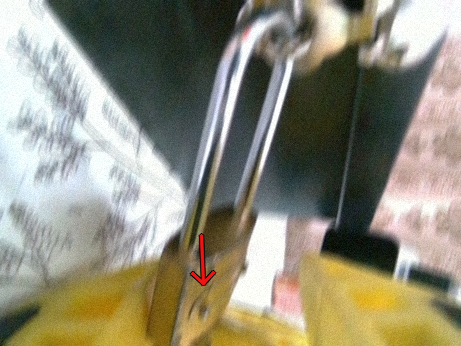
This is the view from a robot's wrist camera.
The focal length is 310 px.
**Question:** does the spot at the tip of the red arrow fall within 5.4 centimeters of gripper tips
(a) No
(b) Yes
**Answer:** (b) Yes

